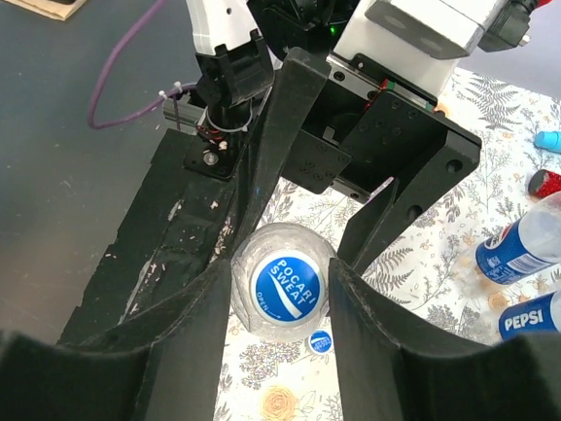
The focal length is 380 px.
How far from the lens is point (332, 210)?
52.1cm

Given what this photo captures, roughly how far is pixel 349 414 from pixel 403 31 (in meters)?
0.150

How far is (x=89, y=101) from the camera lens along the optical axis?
22.09 inches

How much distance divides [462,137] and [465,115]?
0.505 m

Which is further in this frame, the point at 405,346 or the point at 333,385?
the point at 333,385

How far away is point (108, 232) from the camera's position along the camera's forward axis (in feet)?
1.556

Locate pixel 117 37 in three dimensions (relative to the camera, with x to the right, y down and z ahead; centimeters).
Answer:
(-26.5, -28.1, 62.3)

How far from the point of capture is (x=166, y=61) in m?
0.610

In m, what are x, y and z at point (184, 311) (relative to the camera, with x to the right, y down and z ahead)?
(-0.023, 0.024, 0.092)

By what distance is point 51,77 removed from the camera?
0.573 metres

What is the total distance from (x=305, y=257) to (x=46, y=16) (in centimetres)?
70.5

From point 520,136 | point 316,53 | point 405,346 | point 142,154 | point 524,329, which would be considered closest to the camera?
point 405,346

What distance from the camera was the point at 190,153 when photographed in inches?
20.99

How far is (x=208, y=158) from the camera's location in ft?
1.736

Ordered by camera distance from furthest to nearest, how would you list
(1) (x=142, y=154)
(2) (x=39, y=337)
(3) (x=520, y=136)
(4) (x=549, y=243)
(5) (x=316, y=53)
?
(3) (x=520, y=136) → (1) (x=142, y=154) → (2) (x=39, y=337) → (4) (x=549, y=243) → (5) (x=316, y=53)

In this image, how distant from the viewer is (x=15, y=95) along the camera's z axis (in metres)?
0.551

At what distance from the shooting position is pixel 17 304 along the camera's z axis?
42.6 cm

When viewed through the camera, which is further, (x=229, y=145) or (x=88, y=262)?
(x=229, y=145)

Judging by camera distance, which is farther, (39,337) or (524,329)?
(39,337)

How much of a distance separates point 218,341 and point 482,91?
2.303 ft

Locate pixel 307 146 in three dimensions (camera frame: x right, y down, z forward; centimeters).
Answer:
(1.6, -3.8, 23.1)

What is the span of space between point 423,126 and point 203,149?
39.0cm

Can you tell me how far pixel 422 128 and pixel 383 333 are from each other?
0.474 ft
